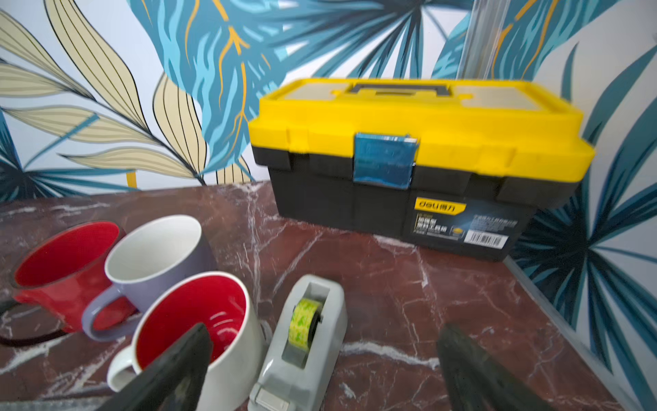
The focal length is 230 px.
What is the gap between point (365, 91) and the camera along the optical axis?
30.3cm

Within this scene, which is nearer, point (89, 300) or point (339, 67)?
point (89, 300)

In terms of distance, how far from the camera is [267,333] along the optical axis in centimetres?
24.9

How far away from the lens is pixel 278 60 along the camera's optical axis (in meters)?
0.400

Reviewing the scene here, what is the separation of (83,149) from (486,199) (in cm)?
69.1

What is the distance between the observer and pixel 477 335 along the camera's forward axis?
9.35 inches

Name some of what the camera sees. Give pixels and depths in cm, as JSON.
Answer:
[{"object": "lavender mug", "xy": [152, 256], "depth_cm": 26.7}, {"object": "grey tape dispenser", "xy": [305, 341], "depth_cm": 19.3}, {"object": "red mug", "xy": [64, 256], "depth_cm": 26.6}]

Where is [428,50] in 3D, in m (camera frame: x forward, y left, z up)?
(0.405, -0.187, 0.248)

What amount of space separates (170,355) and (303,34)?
0.436 meters

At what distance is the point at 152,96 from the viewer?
416mm

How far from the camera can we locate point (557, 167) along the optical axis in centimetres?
20.5

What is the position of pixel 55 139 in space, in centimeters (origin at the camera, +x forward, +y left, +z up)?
(44.4, 51.6, 11.2)

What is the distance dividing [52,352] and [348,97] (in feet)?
1.390

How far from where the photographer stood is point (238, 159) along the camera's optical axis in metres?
0.490

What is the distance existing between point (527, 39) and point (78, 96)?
0.723 meters

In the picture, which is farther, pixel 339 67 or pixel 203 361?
pixel 339 67

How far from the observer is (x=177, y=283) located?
221mm
